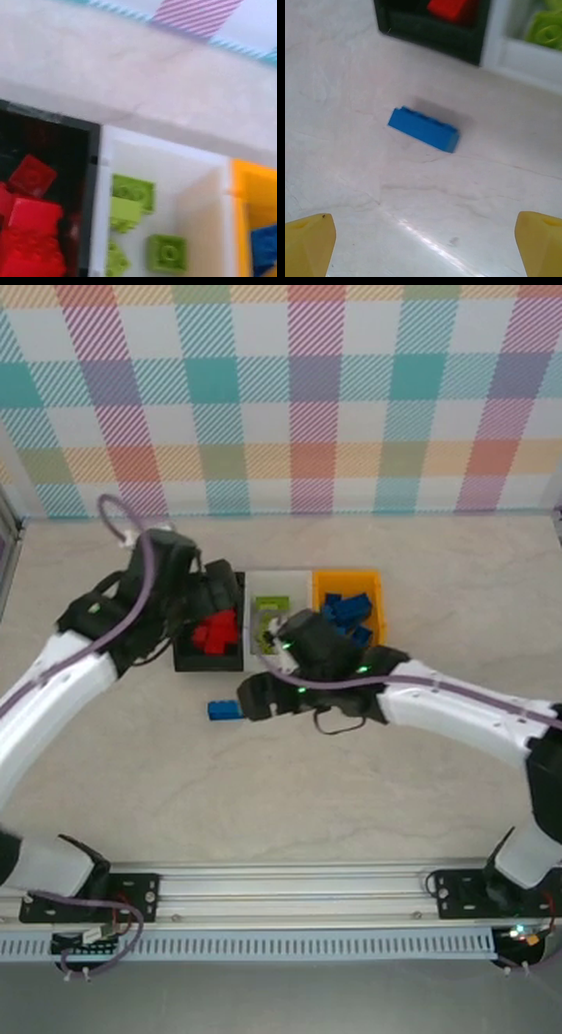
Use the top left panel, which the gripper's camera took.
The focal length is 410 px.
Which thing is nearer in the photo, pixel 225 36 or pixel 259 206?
pixel 259 206

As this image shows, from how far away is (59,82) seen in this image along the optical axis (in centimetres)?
43.6

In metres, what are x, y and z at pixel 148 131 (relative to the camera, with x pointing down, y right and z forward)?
(-0.007, 0.010, 0.456)

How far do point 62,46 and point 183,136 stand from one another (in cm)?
17.0

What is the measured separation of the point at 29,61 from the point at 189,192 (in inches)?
8.45

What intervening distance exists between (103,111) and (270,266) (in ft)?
0.738

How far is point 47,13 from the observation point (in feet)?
1.553

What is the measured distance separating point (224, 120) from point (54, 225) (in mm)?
271

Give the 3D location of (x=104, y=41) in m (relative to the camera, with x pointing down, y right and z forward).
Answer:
(-0.114, -0.042, 0.491)

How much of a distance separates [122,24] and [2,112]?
0.254 meters

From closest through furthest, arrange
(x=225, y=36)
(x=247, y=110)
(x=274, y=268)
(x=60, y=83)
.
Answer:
(x=274, y=268) → (x=60, y=83) → (x=247, y=110) → (x=225, y=36)

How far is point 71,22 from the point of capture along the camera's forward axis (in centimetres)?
48.2

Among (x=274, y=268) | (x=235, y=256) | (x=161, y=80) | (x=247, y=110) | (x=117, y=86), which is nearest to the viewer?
(x=235, y=256)

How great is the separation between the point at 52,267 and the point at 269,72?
423mm

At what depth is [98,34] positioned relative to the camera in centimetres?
49.1

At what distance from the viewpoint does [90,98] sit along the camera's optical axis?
1.458 ft

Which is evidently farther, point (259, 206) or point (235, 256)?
point (259, 206)

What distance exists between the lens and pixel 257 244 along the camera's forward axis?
38.9 cm

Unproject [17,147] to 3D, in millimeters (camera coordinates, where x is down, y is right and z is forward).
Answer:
(8, -108, 352)

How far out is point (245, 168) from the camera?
14.97 inches

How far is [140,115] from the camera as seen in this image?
0.461 meters

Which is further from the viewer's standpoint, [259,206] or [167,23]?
[167,23]

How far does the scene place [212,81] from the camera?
53.5 cm
